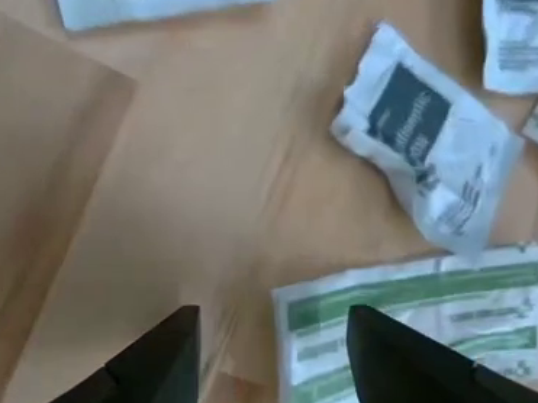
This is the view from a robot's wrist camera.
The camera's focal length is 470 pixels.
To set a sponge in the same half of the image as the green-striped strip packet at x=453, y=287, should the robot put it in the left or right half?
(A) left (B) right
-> B
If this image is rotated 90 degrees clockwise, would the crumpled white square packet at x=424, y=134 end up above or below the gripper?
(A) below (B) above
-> A
